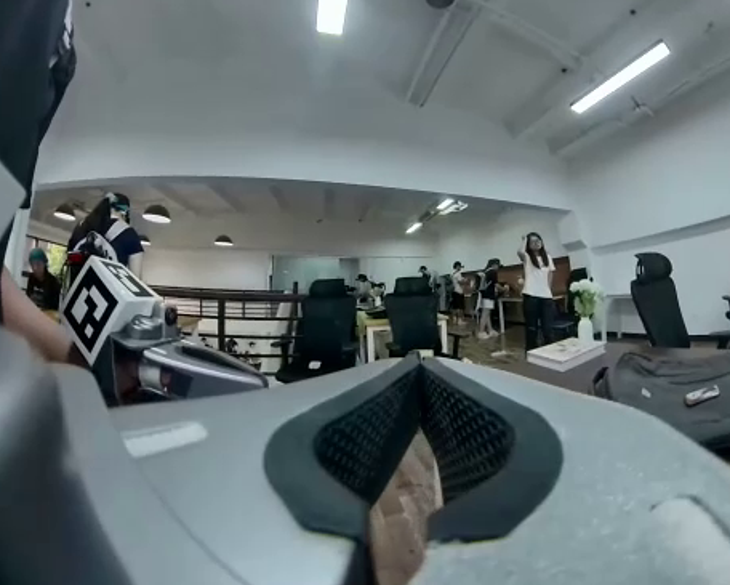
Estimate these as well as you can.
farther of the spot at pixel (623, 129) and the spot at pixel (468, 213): spot at pixel (468, 213)
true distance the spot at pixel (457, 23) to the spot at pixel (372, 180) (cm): 174
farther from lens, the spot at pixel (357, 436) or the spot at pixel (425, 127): spot at pixel (425, 127)
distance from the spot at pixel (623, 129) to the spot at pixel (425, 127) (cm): 287
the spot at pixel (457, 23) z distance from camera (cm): 119
